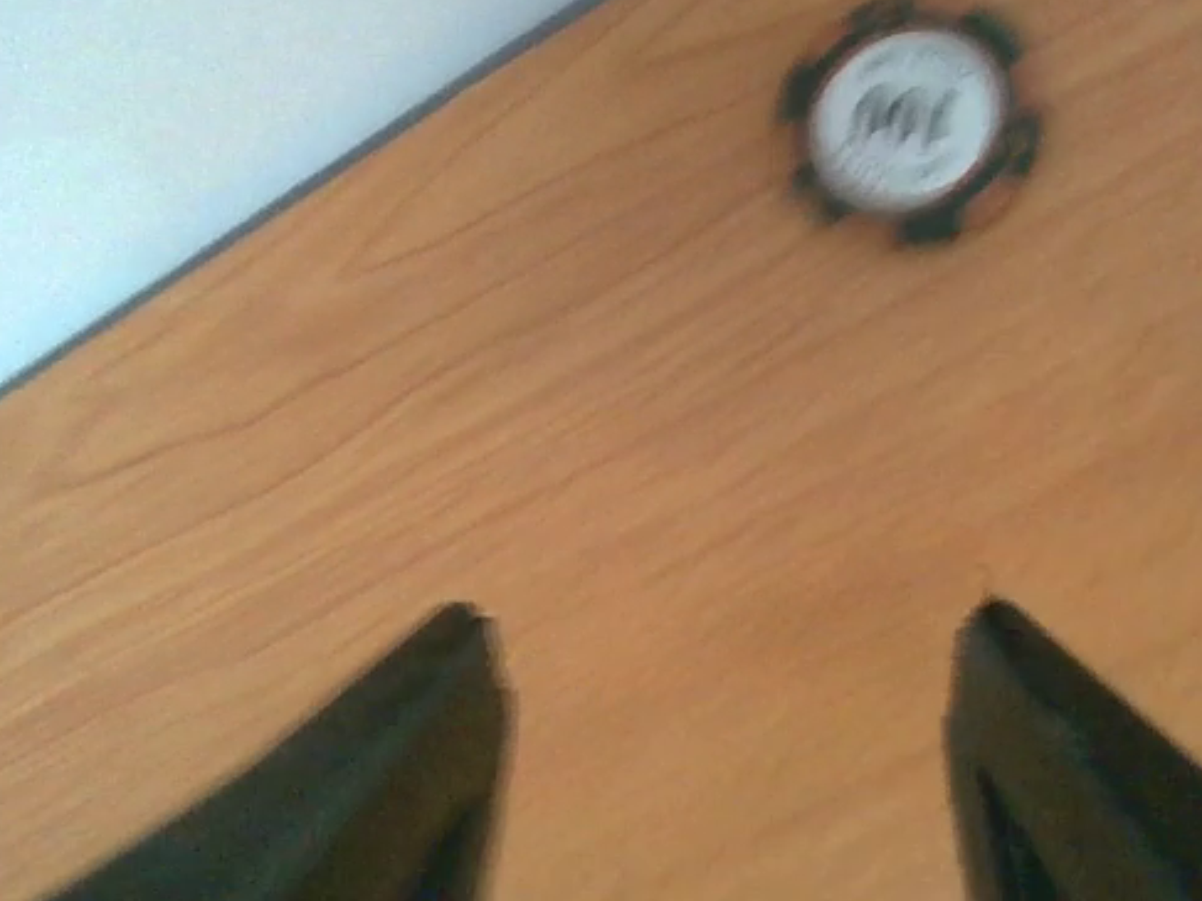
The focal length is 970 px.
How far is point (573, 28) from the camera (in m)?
0.167
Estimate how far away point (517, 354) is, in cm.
16.0
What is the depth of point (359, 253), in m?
0.175
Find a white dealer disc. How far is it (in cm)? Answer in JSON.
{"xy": [907, 114], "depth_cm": 14.3}
